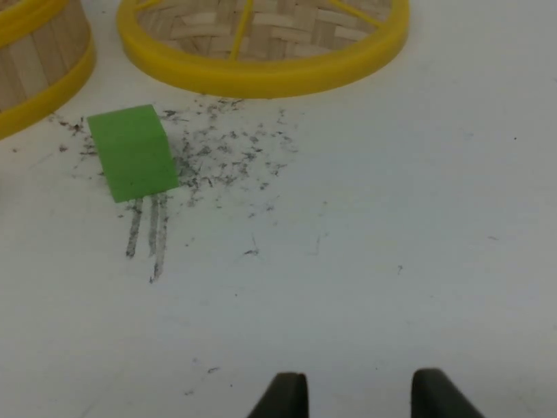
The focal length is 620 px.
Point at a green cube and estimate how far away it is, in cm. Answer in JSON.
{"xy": [127, 132], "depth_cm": 32.1}
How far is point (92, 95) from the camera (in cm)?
41.3
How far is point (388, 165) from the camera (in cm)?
35.7
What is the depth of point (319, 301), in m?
0.283
